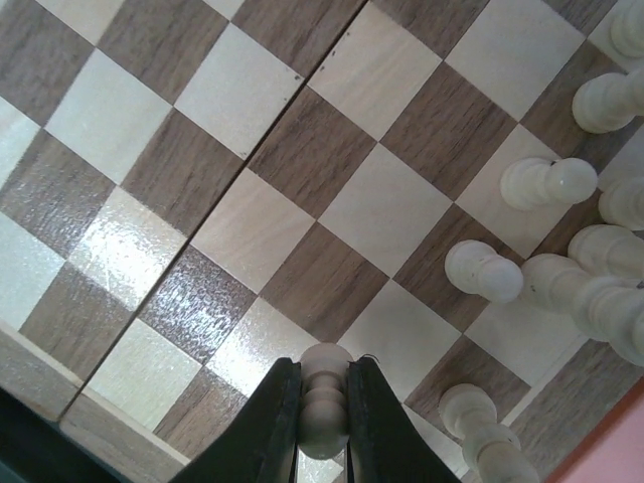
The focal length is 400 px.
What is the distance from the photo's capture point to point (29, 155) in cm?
12.4

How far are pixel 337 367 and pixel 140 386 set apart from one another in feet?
0.26

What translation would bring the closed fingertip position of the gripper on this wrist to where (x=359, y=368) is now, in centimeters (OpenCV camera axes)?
(0.7, -0.7, -1.2)

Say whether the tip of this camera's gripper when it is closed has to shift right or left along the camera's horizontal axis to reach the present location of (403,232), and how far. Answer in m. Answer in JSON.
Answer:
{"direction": "right", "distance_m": 0.024}

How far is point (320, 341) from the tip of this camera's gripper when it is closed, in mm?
33

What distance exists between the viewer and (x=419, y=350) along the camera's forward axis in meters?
0.13

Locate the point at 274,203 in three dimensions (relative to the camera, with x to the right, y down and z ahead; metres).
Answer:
(-0.015, -0.012, 0.123)

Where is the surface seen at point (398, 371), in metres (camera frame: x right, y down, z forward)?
(0.025, 0.043, 0.129)

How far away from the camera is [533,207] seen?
0.11m

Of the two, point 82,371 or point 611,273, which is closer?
point 611,273

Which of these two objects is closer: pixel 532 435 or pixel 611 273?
pixel 611 273

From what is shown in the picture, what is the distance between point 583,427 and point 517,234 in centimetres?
6.9

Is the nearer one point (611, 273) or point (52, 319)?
point (611, 273)

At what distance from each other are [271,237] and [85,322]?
0.226 ft

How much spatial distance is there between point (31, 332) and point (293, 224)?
3.76 inches

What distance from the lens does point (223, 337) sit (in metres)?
0.13

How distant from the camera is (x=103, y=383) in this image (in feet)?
0.43

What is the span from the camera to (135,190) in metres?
0.12

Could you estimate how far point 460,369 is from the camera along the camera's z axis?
0.13 metres

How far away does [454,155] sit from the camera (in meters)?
0.12

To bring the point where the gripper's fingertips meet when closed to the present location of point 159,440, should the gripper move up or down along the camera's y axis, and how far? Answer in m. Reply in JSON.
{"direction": "down", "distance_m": 0.035}

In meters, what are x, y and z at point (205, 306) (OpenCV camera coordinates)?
(-0.038, 0.021, 0.128)

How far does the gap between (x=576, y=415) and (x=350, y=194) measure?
0.10 m

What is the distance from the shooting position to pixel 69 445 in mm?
186

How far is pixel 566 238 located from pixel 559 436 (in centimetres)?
6.7
